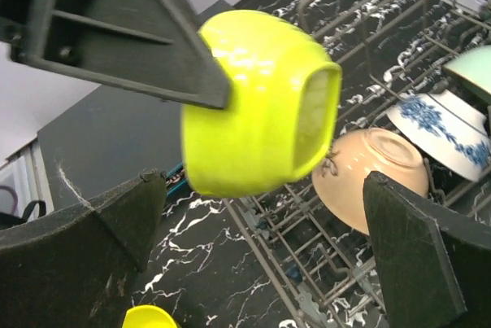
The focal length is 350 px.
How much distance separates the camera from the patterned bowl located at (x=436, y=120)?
34 centimeters
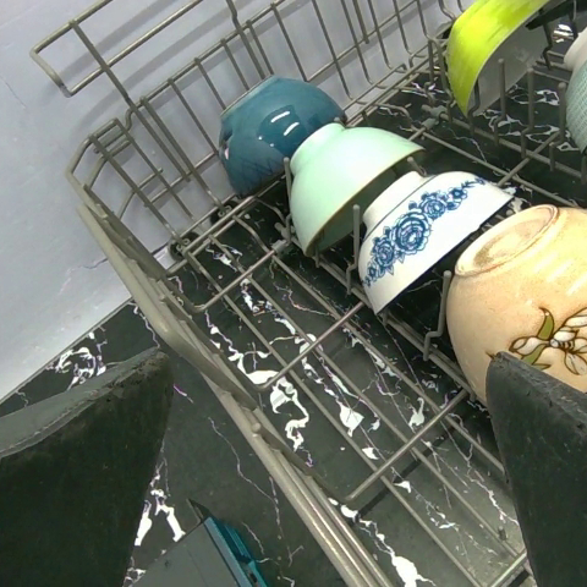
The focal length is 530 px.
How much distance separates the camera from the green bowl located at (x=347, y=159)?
37 centimeters
